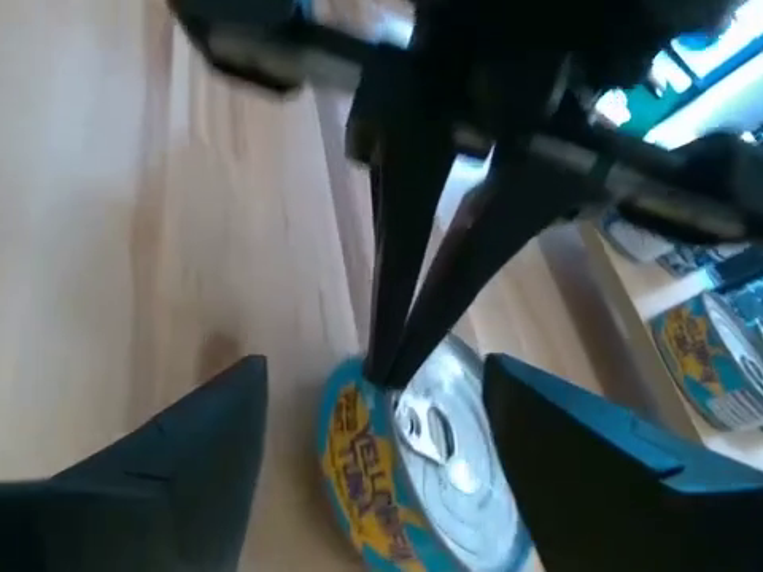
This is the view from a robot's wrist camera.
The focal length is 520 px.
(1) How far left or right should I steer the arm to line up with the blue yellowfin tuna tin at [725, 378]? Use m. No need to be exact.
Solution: 0.21 m right.
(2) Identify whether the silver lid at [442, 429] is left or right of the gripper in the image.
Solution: Right.
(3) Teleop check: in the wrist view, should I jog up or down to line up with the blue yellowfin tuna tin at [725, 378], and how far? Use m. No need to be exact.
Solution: 0.09 m down.
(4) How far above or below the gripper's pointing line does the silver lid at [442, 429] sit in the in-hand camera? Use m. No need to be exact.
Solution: 0.05 m down.
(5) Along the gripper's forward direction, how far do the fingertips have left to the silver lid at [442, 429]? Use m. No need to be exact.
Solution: 0.04 m.
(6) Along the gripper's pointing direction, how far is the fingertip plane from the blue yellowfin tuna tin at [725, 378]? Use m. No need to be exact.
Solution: 0.16 m.
